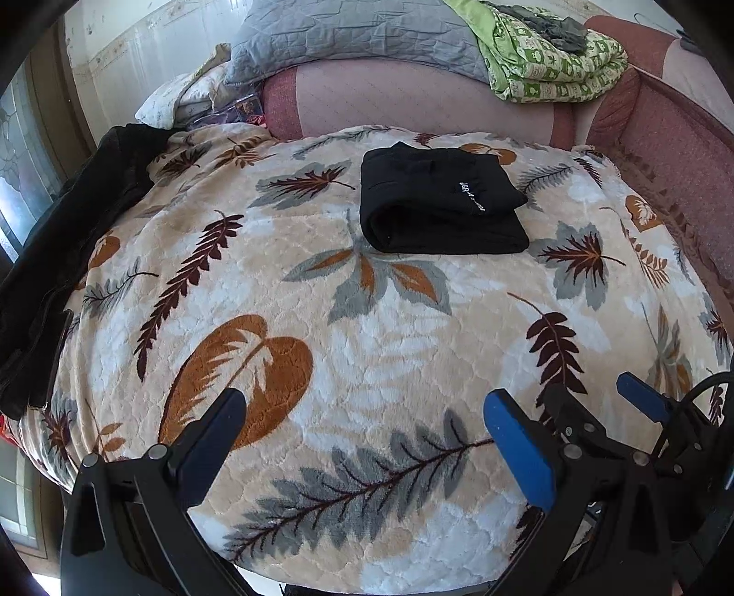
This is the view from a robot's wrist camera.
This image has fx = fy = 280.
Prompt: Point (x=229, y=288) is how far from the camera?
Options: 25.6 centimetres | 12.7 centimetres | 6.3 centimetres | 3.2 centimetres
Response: 25.6 centimetres

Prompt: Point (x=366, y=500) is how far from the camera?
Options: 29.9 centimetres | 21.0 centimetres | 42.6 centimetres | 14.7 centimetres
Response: 14.7 centimetres

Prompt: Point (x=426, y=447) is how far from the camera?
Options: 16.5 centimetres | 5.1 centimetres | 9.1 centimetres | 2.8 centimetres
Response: 16.5 centimetres

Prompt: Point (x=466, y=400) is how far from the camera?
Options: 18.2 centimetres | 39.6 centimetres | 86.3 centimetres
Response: 18.2 centimetres

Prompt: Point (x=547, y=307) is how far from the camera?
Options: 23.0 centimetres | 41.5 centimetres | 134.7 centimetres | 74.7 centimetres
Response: 23.0 centimetres

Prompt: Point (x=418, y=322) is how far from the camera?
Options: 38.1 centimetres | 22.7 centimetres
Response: 22.7 centimetres

